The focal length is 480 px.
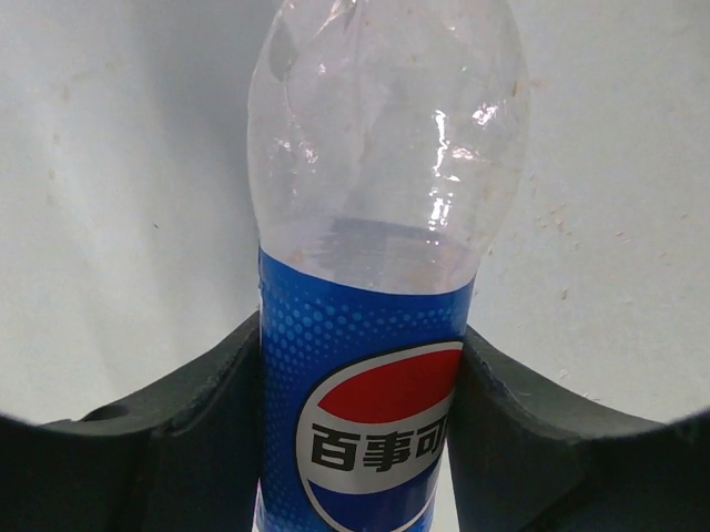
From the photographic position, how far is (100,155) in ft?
0.679

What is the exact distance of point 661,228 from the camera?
18.4 cm

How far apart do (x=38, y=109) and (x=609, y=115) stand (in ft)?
0.778

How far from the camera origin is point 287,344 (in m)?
0.103

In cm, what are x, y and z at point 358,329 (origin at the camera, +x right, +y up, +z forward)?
(0.1, -1.3, 9.5)

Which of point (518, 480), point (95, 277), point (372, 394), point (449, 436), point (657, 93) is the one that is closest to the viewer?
point (518, 480)

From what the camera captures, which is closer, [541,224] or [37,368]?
[541,224]

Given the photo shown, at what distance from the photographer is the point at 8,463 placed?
41mm

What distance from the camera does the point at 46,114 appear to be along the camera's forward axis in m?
0.207

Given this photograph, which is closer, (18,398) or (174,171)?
(174,171)

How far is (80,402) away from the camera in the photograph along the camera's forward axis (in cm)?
22.3

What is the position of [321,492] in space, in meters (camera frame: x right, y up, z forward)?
(-0.008, -0.052, 0.108)

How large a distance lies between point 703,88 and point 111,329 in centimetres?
26.3

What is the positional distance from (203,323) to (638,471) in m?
0.191

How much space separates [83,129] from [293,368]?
16.7 centimetres

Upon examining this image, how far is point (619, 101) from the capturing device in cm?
18.0

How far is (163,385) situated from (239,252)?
0.118 metres

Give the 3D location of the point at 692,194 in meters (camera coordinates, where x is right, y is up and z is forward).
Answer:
(0.131, 0.028, 0.181)

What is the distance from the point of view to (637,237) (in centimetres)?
18.5

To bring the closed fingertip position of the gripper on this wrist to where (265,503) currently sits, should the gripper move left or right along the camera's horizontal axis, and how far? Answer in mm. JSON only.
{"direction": "left", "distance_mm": 24}

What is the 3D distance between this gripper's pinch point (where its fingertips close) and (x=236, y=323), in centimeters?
8.0

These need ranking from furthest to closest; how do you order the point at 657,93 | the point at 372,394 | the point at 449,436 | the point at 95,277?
the point at 95,277
the point at 657,93
the point at 449,436
the point at 372,394

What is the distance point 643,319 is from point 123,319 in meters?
0.222

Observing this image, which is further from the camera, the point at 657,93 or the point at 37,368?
the point at 37,368

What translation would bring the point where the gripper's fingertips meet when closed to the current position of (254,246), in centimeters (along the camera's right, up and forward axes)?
(-4.4, 2.6, 5.5)

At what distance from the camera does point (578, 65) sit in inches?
7.09

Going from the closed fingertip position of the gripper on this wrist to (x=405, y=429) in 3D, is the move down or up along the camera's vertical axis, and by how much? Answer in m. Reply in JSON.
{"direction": "down", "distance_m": 0.018}
